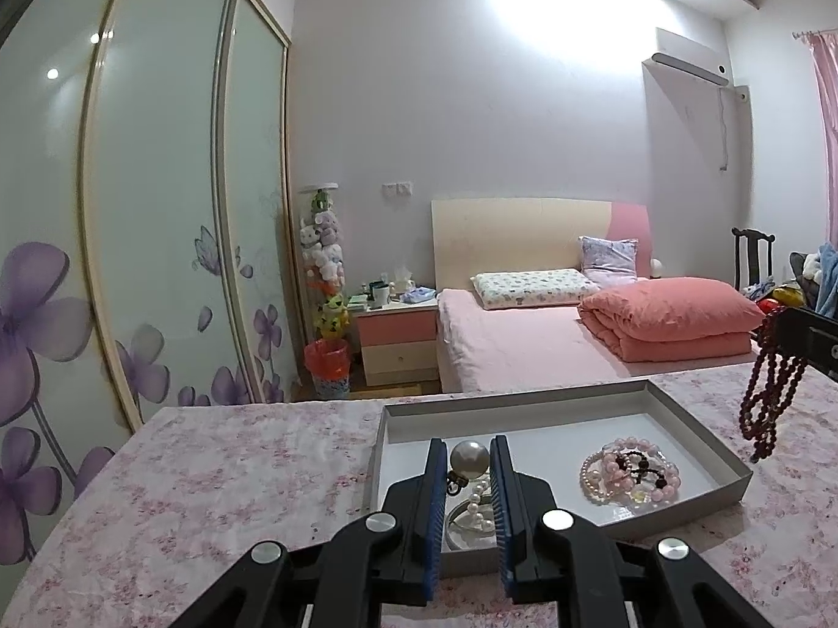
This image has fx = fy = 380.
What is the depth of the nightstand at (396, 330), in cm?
219.2
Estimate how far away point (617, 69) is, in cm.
194.1
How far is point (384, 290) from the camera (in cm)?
210.7
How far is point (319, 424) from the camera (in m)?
0.432
